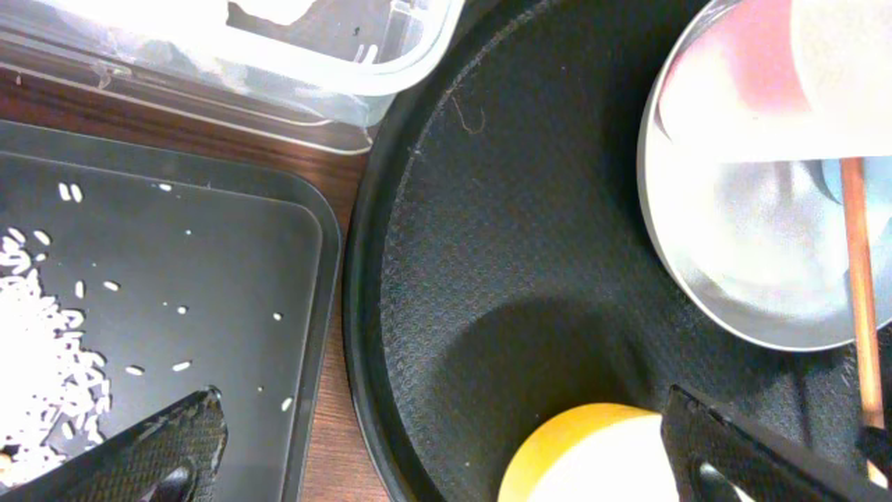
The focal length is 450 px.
Depth-wise, along the approach, the shallow black tray at column 245, row 269 lies in front of the fingers by 0.10 m.
The side offset from the fingertips to the shallow black tray at column 245, row 269 works out to 0.09 m to the left.
